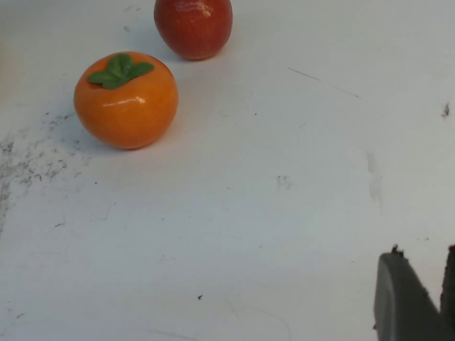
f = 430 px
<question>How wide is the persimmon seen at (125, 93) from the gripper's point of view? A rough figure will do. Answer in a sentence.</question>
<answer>That'd be about 8 centimeters.</answer>
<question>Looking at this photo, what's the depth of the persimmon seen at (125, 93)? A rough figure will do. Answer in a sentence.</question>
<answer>The camera is 33 centimeters from the persimmon seen at (125, 93).</answer>
